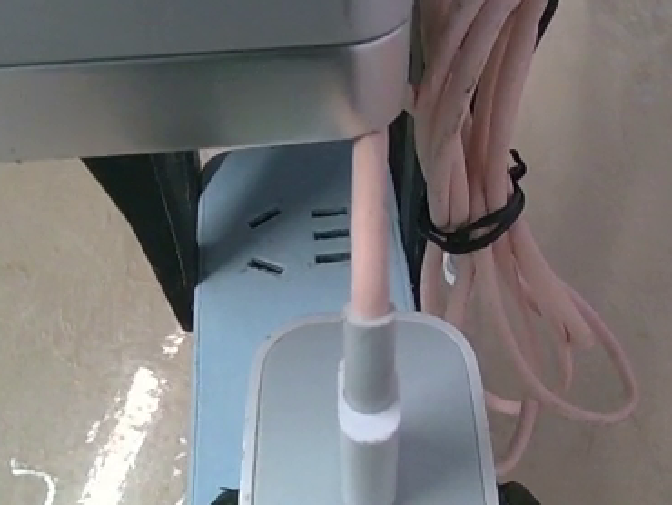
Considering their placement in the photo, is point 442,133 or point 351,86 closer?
point 351,86

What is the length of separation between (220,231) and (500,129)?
0.221ft

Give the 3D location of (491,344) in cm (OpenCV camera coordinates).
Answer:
(5.1, 3.0, 23.1)

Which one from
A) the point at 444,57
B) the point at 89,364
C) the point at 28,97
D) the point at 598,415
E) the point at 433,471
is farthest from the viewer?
the point at 89,364

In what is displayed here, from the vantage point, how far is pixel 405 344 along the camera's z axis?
0.093 metres

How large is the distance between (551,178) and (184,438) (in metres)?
0.160

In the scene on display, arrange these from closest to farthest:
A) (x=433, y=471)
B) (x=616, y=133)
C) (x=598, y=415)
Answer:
(x=433, y=471), (x=598, y=415), (x=616, y=133)

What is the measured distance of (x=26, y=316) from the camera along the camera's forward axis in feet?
0.848

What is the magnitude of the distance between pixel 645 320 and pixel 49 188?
9.03 inches

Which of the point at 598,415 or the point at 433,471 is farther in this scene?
the point at 598,415

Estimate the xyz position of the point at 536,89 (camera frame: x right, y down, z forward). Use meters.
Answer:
(0.082, -0.066, 0.289)

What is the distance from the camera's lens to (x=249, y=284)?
14.5 cm

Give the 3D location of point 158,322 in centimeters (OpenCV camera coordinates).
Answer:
(-6.2, 2.5, 25.1)

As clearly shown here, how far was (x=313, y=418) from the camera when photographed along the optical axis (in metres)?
0.087

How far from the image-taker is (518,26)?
0.340ft

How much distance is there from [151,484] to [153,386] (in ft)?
0.108

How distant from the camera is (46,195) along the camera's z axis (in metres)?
0.287

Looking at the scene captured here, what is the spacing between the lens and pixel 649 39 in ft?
0.973

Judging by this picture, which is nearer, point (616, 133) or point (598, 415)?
point (598, 415)

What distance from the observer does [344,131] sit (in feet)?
0.207

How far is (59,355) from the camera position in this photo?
0.817 feet

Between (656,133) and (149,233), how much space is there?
0.211m

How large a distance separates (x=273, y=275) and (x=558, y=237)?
0.462 ft
